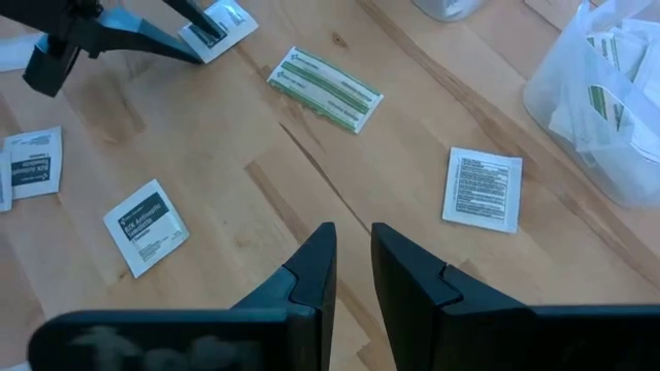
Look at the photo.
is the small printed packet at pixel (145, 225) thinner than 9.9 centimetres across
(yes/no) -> yes
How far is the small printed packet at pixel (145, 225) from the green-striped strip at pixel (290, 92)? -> about 15.1 centimetres
